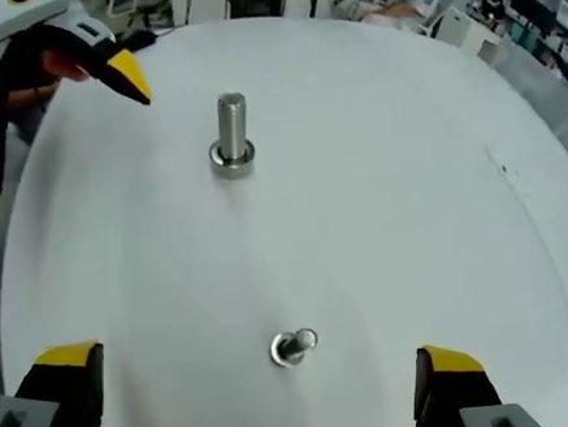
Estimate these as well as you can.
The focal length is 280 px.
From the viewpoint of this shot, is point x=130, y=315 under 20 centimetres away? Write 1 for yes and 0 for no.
1
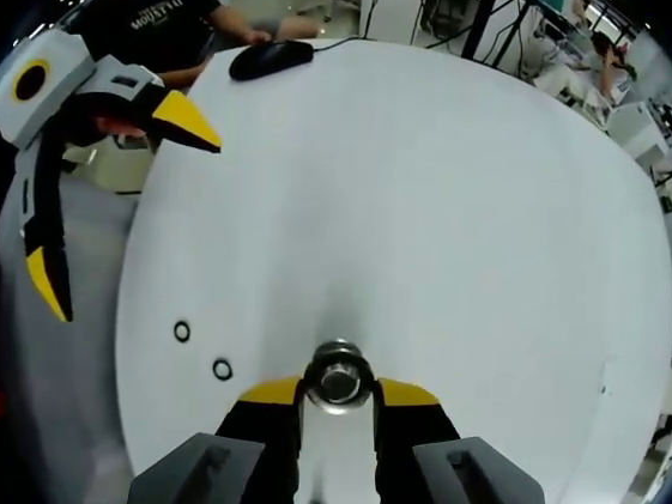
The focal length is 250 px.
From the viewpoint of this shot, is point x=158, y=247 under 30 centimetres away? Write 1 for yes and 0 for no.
1
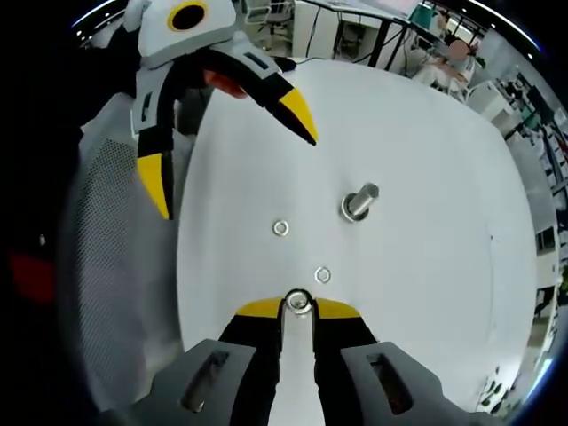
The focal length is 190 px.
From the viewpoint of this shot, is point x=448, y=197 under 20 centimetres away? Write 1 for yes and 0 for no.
0
